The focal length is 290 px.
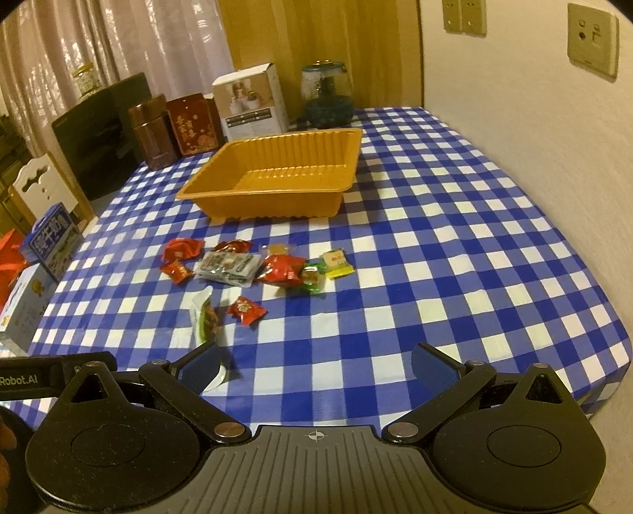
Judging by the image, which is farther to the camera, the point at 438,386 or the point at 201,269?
the point at 201,269

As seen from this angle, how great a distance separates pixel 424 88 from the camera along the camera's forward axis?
0.691m

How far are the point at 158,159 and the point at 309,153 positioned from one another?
44.2 centimetres

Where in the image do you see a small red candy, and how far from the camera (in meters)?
(245, 310), 0.307 meters

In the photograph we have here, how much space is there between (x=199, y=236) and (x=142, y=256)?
0.358ft

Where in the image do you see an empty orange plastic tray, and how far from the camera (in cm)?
(276, 200), 40.1 cm

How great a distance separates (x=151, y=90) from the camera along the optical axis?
1.276 meters

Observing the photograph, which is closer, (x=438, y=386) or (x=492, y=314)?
(x=438, y=386)

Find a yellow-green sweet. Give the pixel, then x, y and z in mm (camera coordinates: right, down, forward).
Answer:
(336,265), at (24, -10, 338)

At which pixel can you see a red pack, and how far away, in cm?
[281,268], 31.5 cm

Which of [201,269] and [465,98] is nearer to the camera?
[201,269]

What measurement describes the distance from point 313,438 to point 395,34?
0.879m

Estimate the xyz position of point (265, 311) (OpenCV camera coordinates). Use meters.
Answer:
(-0.055, 0.041, 0.316)

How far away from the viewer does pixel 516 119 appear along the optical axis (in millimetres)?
368

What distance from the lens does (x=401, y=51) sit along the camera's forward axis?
24.18 inches

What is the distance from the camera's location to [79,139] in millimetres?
729

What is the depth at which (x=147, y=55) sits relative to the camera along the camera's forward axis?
43.72 inches

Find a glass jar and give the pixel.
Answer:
(326, 97)

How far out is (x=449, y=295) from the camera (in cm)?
29.6

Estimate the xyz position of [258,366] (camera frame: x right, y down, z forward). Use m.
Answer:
(-0.056, 0.090, 0.275)

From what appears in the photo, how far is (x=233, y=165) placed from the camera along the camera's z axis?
21.47 inches

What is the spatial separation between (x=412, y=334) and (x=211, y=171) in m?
0.432

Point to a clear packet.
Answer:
(228,267)
